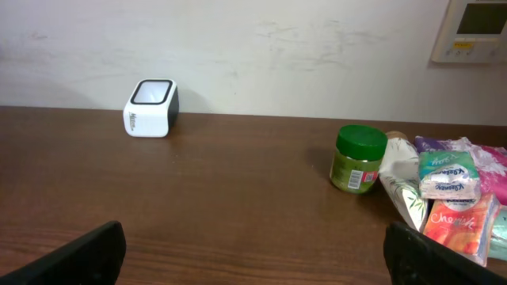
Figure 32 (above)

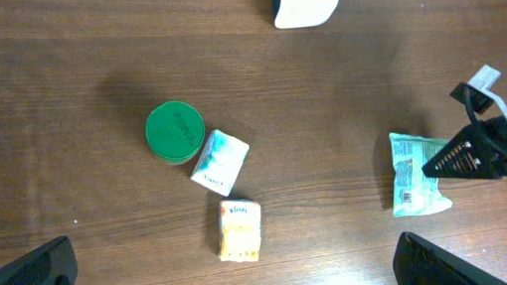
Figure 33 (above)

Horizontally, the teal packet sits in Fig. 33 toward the right.
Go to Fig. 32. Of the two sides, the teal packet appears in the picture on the right.
